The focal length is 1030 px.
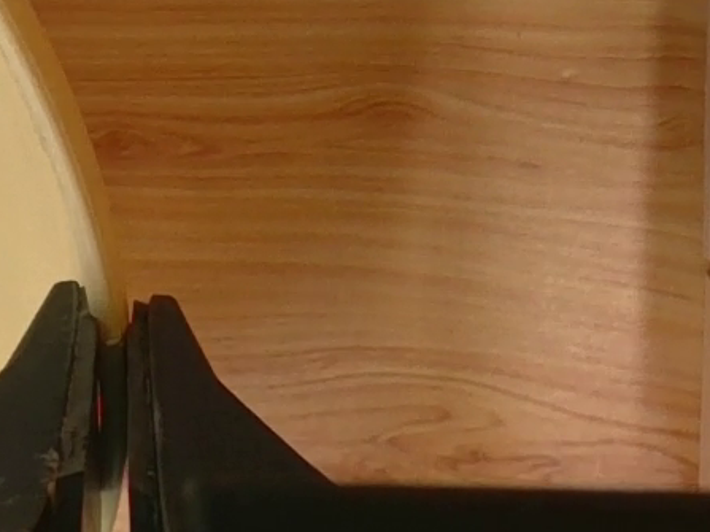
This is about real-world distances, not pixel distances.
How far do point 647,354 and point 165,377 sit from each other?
0.157 m

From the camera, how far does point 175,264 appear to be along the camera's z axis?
0.801 feet

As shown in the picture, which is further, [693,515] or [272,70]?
[272,70]

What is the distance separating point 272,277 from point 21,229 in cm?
10.0

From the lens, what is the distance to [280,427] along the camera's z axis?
25.1 cm

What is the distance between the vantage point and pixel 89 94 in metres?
0.237

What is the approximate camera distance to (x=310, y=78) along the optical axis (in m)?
0.232

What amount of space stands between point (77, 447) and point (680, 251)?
17.3cm

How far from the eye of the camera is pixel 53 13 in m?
0.233

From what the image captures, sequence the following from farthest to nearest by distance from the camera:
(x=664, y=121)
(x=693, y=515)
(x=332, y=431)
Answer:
(x=332, y=431) > (x=664, y=121) > (x=693, y=515)

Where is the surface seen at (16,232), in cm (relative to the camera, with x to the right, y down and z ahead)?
(-5.1, -0.5, 14.9)

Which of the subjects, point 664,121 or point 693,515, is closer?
point 693,515

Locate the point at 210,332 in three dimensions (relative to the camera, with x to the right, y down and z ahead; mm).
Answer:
(-35, 16, 247)

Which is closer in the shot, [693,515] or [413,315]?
[693,515]

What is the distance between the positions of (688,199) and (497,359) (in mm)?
52

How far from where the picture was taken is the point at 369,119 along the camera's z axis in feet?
0.763

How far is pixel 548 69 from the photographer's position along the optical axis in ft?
0.745

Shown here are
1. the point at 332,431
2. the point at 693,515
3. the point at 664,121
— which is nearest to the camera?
the point at 693,515

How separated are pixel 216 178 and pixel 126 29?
4.1 cm

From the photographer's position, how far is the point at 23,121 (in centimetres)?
13.9

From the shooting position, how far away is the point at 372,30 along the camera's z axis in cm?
22.8

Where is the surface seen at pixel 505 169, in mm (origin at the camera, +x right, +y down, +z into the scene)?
(31, -21, 233)

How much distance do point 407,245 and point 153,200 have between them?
0.196 feet
